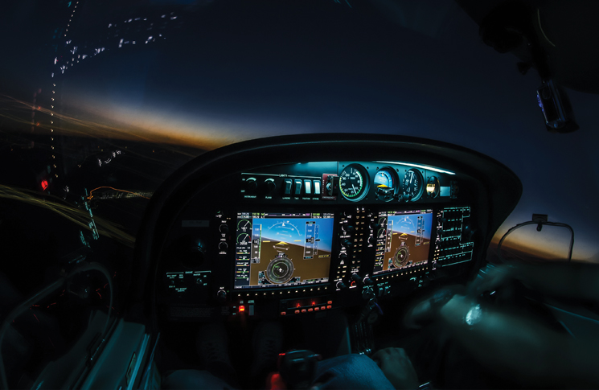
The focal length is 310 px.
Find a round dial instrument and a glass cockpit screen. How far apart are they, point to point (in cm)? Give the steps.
Round dial instrument: pixel (354, 182), depth ≈ 67.8 cm
Glass cockpit screen: pixel (282, 249), depth ≈ 63.2 cm
Gap across the image ≈ 20.9 cm
Depth gap = 67.8 − 63.2 = 4.6 cm
Total distance = √(gap across the image² + depth gap²) = √(20.9² + 4.6²) = 21.4 cm
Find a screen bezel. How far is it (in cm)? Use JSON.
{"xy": [286, 285], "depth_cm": 64.2}
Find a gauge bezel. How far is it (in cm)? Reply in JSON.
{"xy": [363, 181], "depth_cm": 68.2}
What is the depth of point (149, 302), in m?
0.580
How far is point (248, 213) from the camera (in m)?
0.602
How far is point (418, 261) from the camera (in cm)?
77.0
